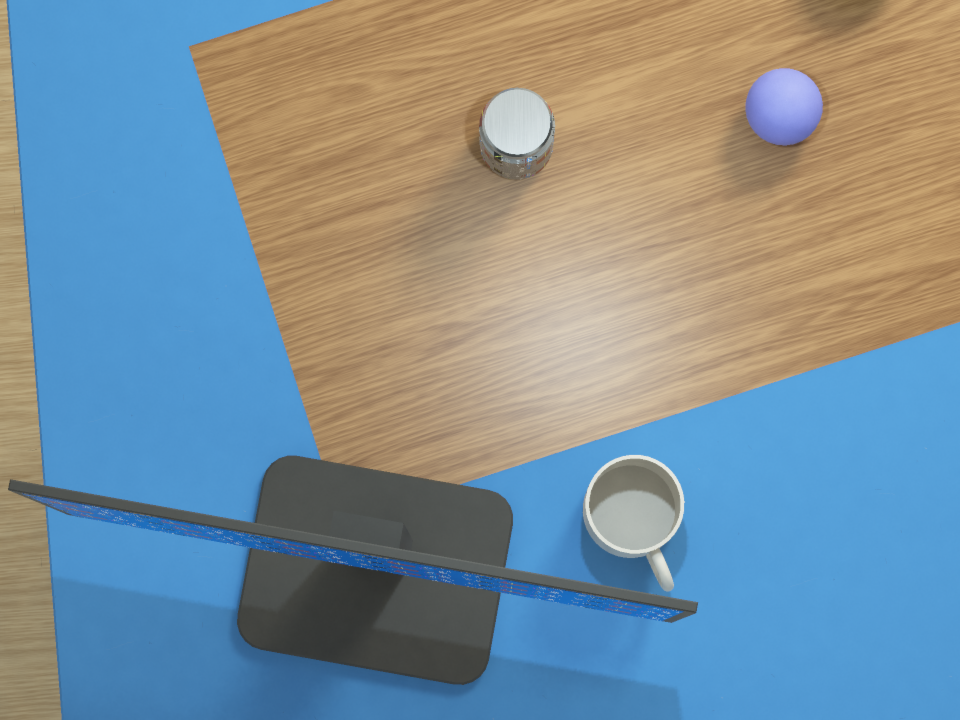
Tell me the distance from the viewpoint to the mug at x=635, y=510.
1. 6.51 metres
2. 4.15 metres
3. 10.24 metres
4. 2.64 metres
4. 2.64 metres
The monitor at x=366, y=599 is how far from the ball at x=784, y=106?
1. 0.55 metres
2. 0.90 metres
1. 0.55 metres
Tell me how far into the scene the jar at x=516, y=133 sits, measured from the camera.
1. 4.15 metres
2. 2.57 metres
3. 1.59 metres
2. 2.57 metres
how about the point at x=452, y=521, is it farther than 1 metre from the camera
1. No
2. Yes
2. Yes
Compute the depth of the monitor at x=366, y=599 in camera coordinates.
1. 1.10 metres
2. 1.70 metres
3. 2.63 metres
3. 2.63 metres
i need the depth for the ball at x=784, y=106
1. 5.69 metres
2. 1.20 metres
3. 12.39 metres
4. 2.61 metres
4. 2.61 metres
